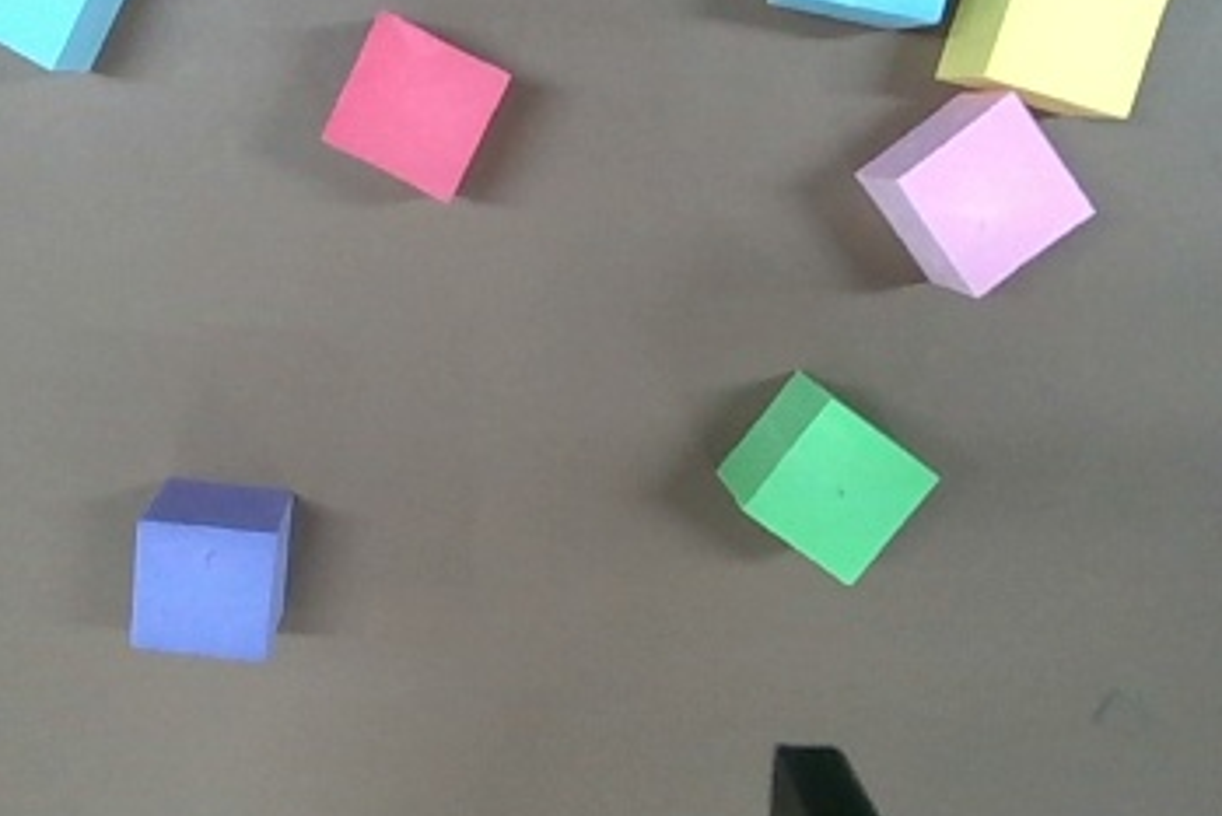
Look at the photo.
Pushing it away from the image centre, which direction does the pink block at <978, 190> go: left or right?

Right

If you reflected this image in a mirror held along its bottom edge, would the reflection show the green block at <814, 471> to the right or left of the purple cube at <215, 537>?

Right

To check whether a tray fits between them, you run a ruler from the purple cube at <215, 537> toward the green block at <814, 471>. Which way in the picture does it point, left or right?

Right

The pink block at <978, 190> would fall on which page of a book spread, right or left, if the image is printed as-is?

Right

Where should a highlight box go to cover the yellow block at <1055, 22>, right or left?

Right

